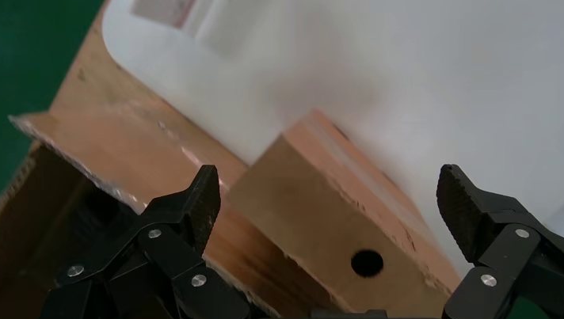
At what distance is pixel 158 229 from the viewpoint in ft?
0.364

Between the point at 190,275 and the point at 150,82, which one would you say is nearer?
the point at 190,275

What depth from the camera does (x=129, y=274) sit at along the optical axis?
99mm

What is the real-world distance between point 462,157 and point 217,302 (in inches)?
11.27

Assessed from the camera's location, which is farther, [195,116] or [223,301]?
[195,116]

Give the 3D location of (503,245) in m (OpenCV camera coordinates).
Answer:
(0.063, 0.025, 0.096)

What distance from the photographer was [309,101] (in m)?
0.304

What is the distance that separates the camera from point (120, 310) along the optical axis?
0.338 feet

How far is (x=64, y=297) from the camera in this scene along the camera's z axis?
0.087 meters

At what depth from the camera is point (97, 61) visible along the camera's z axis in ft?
1.090

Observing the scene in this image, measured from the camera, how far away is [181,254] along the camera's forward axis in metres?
0.098

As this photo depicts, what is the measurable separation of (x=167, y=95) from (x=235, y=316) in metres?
0.287

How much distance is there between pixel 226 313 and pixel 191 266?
0.020 meters

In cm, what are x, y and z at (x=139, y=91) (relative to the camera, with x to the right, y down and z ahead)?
(-13.8, -6.6, 33.4)

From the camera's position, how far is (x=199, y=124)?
0.334m

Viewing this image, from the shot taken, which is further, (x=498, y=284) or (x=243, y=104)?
(x=243, y=104)

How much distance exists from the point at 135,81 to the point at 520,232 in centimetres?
32.7

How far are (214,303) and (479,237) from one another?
0.313 ft

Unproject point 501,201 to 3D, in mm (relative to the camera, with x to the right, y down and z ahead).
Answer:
(79, 15, 121)

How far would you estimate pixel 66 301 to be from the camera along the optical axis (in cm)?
8.6

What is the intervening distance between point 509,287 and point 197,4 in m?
0.293
